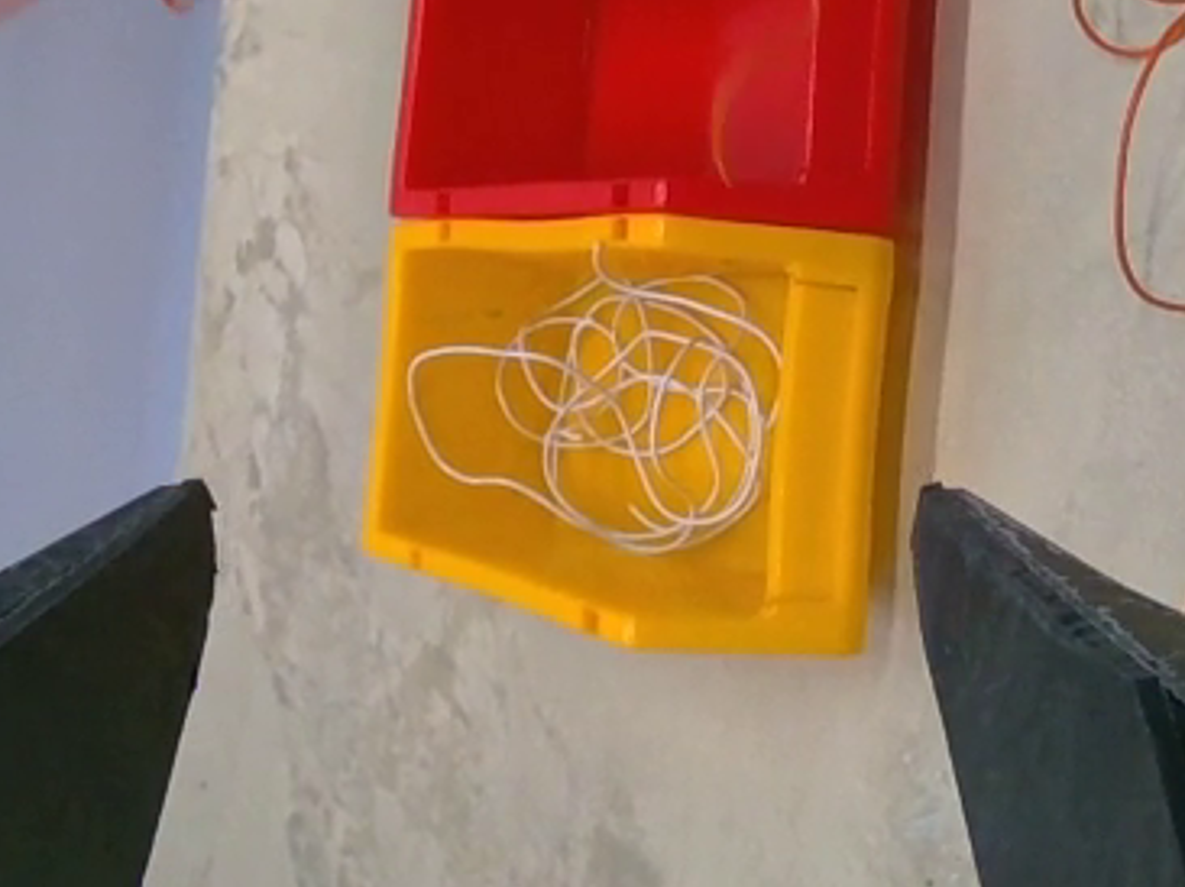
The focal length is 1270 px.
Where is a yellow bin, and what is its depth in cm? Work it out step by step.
Location: (645, 603)
Edge pixels: (612, 643), (651, 214)
Apparent span = √((651 - 612)² + (643 - 214)²) = 431 px
Actual span ≈ 12.1 cm
Distance from the camera = focal length × actual span / apparent span = 1270 × 12.1 / 431 = 35.7 cm
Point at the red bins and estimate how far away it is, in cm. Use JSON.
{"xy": [613, 79], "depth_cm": 48.7}
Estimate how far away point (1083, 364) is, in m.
0.34
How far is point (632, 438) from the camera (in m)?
0.44
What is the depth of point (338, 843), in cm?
59.2
